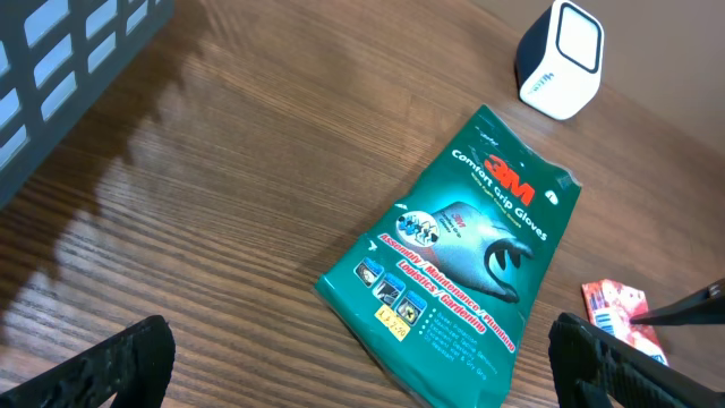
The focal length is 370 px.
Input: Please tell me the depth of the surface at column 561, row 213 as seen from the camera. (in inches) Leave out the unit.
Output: 14.4
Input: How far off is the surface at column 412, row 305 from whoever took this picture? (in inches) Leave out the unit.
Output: 8.9
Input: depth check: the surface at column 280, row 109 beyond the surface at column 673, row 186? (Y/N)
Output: N.
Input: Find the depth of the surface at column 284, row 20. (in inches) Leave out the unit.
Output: 13.9
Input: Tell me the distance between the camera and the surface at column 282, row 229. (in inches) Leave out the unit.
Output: 9.7
